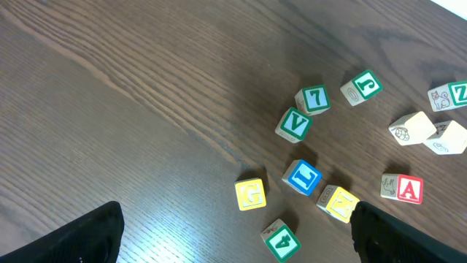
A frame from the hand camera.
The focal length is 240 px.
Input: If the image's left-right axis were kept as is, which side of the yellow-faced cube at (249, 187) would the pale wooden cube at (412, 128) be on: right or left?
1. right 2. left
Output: 1
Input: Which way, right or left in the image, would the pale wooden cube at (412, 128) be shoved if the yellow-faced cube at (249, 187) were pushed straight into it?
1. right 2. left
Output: 1
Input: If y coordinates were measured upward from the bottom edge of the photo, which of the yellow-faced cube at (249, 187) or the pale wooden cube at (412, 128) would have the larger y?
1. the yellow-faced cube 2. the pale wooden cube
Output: 2
